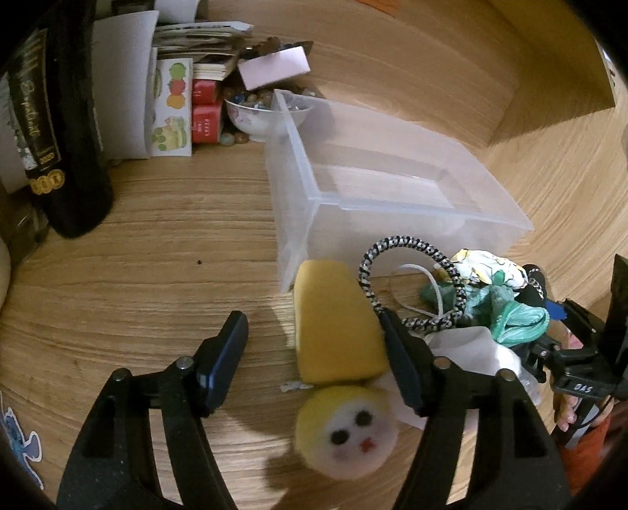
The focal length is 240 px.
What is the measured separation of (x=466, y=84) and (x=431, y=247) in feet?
1.263

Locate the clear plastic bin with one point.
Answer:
(392, 204)

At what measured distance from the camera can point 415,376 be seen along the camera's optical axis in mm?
69

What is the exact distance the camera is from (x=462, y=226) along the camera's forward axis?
0.465 feet

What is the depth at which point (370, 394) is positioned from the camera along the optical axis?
0.094 metres

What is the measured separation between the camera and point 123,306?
11.3 centimetres

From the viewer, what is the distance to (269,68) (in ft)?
0.628

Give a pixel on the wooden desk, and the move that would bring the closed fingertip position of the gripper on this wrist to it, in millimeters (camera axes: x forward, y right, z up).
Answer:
(137,243), offset (12, -128, 42)

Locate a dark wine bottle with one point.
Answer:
[66, 130]

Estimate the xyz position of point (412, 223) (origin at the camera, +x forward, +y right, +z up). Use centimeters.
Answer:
(12.4, 5.5, 1.7)

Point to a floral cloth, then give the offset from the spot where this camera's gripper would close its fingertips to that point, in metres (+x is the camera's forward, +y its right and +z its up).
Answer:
(487,267), offset (0.017, 0.132, 0.024)

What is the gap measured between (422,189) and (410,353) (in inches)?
10.64

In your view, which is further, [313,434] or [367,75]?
[367,75]

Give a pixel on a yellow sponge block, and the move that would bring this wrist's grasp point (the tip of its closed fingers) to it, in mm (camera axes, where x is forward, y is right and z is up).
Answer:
(334, 325), offset (-21, 10, 1)

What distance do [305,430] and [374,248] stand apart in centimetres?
9.8

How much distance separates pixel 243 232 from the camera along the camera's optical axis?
0.174m

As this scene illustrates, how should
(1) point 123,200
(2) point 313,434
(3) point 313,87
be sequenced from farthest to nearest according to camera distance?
(3) point 313,87 > (1) point 123,200 > (2) point 313,434

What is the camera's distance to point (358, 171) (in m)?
0.270

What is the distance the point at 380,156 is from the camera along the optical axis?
0.868 feet

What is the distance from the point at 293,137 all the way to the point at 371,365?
0.123m

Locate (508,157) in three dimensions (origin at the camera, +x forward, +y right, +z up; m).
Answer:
(0.342, 0.400, 0.196)

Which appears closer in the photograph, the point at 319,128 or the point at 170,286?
the point at 170,286
